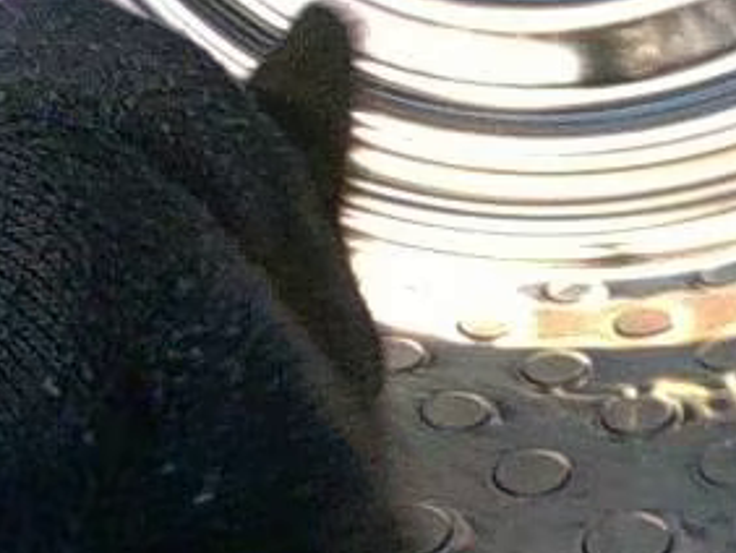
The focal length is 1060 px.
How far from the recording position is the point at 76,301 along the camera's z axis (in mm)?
67

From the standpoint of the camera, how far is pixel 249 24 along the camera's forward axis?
20.02 inches

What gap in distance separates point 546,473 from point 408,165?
0.211m

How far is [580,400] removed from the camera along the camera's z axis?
373 millimetres

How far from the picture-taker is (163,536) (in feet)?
0.218

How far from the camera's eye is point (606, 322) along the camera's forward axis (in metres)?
0.428

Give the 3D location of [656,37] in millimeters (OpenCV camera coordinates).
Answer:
(130, -108, 481)

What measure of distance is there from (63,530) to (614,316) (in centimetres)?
38.4

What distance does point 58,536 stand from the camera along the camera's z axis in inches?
2.45

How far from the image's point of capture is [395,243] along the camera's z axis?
489 millimetres

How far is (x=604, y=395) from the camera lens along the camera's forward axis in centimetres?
37.6

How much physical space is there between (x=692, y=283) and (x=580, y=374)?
0.262 feet

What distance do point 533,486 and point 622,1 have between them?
0.259 m

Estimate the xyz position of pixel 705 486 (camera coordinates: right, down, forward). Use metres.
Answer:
(0.097, 0.060, 0.310)

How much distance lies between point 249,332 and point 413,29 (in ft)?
1.459

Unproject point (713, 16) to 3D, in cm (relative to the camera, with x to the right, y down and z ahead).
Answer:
(15.3, -11.6, 47.5)

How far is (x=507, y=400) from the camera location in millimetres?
380
